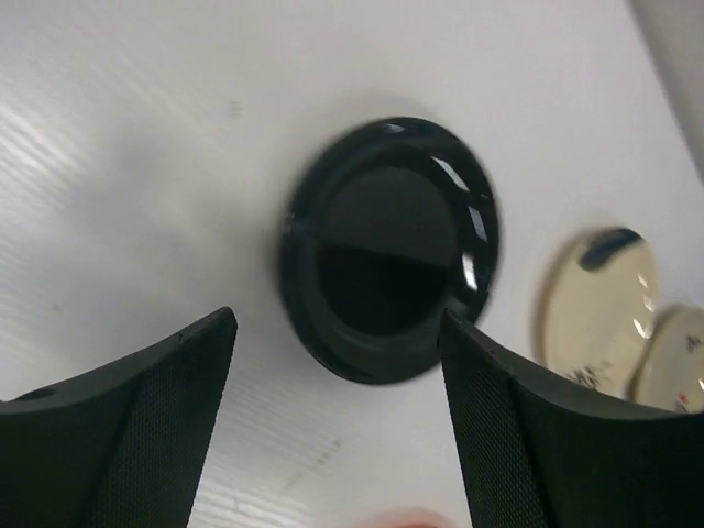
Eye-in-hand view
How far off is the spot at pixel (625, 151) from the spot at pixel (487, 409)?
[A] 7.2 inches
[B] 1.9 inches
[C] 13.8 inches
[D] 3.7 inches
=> [C]
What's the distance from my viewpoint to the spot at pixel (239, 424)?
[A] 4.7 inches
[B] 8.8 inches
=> [B]
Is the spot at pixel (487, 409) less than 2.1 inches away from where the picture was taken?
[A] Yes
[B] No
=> [B]
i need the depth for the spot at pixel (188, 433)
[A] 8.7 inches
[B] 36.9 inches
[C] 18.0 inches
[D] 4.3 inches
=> [D]
